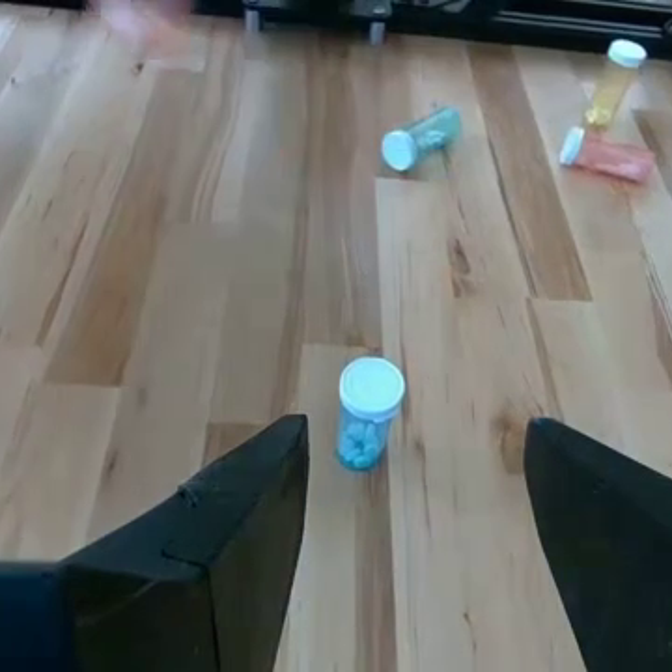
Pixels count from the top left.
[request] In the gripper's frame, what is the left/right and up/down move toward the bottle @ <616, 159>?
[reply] Pointing the fingers straight at the bottle @ <616, 159> calls for a shift of 16.5 cm right and 3.0 cm up.
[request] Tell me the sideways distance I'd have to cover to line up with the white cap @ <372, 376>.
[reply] Lining my fingers up with the white cap @ <372, 376> takes a sideways move of 1.1 cm left.
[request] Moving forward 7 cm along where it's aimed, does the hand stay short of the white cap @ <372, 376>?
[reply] yes
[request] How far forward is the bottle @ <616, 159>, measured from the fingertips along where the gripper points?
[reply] To be level with the bottle @ <616, 159>, the gripper must still advance 36.1 cm.
